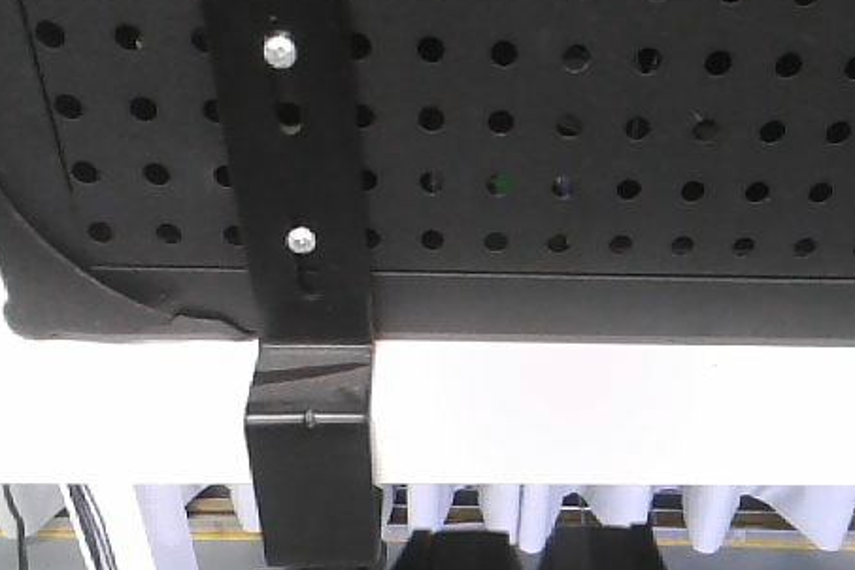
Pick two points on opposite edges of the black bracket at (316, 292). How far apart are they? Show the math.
True size ~ 2.9 cm
Endpoints: (255, 299), (368, 287)
Size in the image = sqrt((368 - 255)**2 + (299 - 287)**2) = 114 px
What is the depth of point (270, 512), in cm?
24.6
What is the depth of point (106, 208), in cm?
23.0
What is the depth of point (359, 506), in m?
0.248
